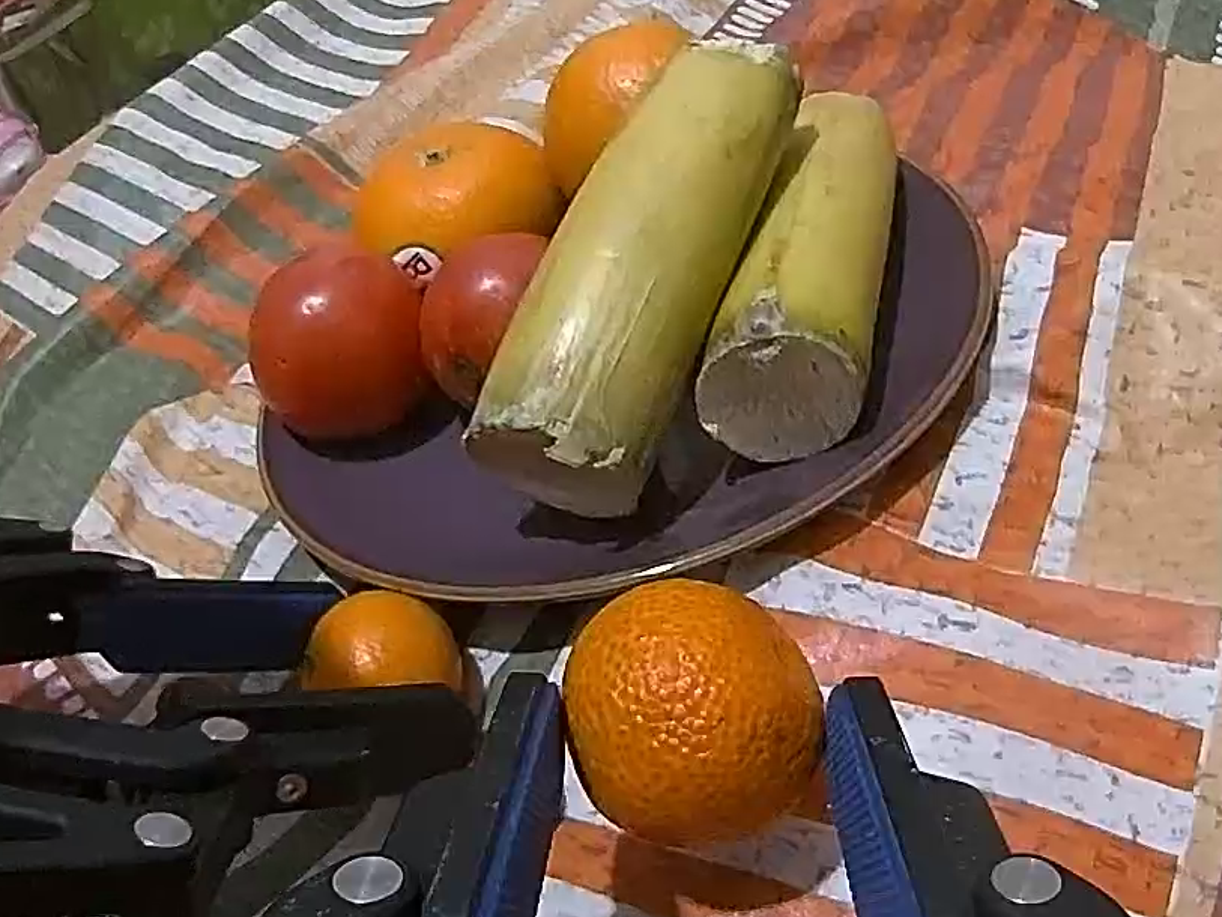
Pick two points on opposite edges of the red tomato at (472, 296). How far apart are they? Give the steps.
Actual size ≈ 3.8 cm
Edge pixels: (434, 380), (502, 233)
Size in pixels = √((502 − 434)² + (380 − 233)²) = 162 px
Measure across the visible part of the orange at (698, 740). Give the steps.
Actual size ≈ 3.5 cm
Edge pixels: (672, 581), (715, 840)
Size in pixels = √((715 − 672)² + (840 − 581)²) = 263 px
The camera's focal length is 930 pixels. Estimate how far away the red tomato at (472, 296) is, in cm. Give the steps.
Depth = focal length × actual size ÷ size in pixels = 930 × 3.8 ÷ 162 = 21.8 cm
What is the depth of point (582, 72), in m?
0.233
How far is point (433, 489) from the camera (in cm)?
21.7
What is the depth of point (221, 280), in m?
0.322
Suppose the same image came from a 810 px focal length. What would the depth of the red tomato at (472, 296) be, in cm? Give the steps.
Depth = focal length × actual size ÷ size in pixels = 810 × 3.8 ÷ 162 = 19.0 cm
